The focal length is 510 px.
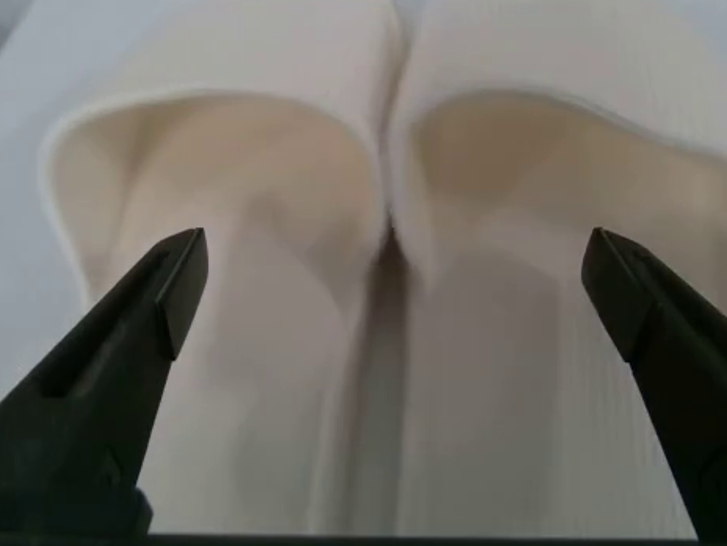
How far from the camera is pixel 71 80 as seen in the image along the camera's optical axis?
237 mm

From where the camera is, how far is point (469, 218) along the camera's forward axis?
18.5 centimetres

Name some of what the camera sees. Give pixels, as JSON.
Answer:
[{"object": "slippers", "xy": [494, 162]}]

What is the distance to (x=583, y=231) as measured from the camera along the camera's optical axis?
0.583ft

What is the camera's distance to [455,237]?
18.3 centimetres

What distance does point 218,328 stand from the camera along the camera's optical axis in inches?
6.84

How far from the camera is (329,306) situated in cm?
17.5

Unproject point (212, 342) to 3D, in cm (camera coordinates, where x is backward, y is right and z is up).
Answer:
(-17.2, -5.1, -2.3)

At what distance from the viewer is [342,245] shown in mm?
181

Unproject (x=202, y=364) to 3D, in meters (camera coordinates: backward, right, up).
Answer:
(-0.168, -0.053, -0.030)

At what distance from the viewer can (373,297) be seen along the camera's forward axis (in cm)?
17.8

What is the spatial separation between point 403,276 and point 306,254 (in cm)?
3.5
